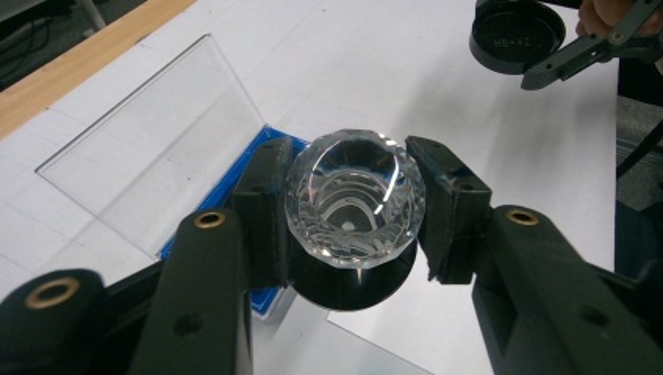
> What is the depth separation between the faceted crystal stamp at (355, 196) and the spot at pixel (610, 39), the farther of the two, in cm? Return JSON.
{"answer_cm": 9.0}
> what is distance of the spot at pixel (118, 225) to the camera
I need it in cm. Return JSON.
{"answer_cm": 25.1}
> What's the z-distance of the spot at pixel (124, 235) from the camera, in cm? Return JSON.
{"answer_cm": 24.8}
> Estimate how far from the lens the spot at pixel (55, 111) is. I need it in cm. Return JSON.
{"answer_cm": 32.6}
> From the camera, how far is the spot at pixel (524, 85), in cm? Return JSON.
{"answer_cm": 21.1}
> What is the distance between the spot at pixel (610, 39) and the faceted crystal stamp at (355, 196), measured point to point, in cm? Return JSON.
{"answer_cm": 19.4}
